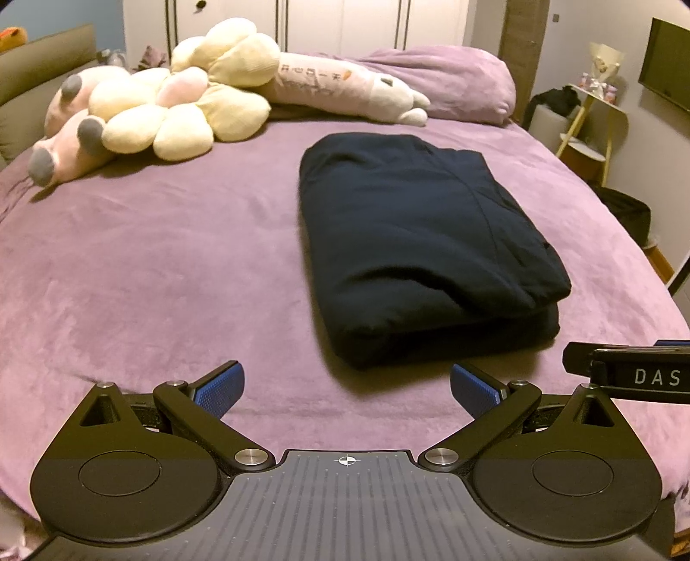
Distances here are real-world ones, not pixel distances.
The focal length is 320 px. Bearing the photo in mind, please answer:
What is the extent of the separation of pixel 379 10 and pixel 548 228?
2006 mm

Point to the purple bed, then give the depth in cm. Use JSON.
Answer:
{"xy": [150, 267], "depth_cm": 37.6}

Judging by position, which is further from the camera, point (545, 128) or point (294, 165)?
point (545, 128)

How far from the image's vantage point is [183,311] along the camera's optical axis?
32.8 cm

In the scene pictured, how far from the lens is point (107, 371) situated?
26.4 cm

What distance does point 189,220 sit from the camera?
45.2 cm

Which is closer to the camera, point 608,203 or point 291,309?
point 291,309

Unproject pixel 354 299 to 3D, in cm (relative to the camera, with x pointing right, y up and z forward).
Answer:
(0.6, -1.1, 25.6)

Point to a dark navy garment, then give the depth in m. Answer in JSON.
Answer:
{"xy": [422, 241], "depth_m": 0.265}

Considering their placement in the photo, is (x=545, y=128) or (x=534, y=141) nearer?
(x=534, y=141)

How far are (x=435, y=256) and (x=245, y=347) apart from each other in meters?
0.197

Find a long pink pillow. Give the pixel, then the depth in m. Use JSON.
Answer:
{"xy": [345, 86], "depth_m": 0.708}

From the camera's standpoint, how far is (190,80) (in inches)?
25.09

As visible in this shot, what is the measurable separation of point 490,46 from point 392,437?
422.5 cm

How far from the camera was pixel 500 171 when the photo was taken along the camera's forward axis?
62.1 cm

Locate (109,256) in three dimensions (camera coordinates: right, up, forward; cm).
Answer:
(-35.4, 4.3, 38.6)

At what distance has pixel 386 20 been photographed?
1.589 metres

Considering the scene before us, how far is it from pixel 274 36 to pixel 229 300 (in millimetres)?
2158

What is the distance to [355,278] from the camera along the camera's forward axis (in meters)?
0.264

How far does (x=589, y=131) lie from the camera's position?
1.699 metres
